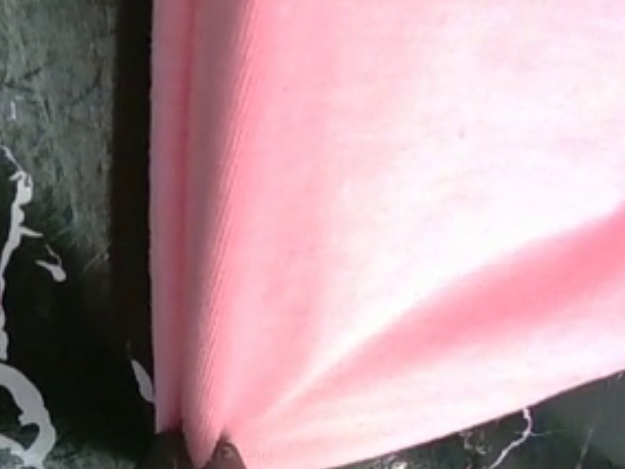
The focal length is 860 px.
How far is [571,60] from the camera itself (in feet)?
0.461

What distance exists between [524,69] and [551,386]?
74 millimetres

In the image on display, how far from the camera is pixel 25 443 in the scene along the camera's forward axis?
12.9cm

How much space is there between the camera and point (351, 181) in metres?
0.122

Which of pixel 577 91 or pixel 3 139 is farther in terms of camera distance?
pixel 577 91

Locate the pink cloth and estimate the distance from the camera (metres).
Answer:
(494, 102), 0.134 metres

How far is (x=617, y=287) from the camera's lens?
0.568 ft

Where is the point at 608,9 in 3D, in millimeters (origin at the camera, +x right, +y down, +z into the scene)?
(44, -33, 139)

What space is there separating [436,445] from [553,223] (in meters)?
0.064

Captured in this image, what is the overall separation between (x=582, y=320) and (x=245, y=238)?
0.280 ft

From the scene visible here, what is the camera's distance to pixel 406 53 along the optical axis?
118 millimetres

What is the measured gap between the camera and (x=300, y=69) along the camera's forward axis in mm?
108

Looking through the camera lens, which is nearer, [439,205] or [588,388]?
[439,205]

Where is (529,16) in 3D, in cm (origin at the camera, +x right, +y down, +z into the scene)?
(3.0, -3.0, 13.0)

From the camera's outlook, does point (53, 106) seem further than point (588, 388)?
No

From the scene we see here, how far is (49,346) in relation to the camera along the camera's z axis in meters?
0.125

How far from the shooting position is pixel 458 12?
0.121 meters

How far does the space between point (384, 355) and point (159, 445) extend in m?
0.040
